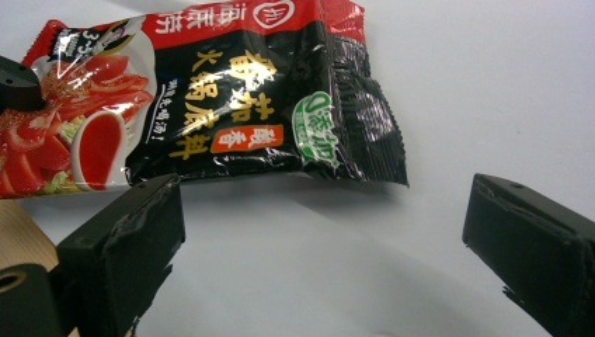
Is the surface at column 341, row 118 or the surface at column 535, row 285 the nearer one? surface at column 535, row 285
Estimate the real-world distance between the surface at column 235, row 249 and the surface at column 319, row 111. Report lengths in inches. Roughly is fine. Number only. 3
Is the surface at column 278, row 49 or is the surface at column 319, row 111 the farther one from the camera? surface at column 278, row 49
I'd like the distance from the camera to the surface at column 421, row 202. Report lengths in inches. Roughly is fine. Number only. 6
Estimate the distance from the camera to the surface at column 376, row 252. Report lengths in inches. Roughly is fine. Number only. 5
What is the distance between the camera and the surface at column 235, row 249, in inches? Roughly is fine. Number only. 6
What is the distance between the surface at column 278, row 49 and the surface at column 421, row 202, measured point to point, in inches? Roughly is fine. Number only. 5
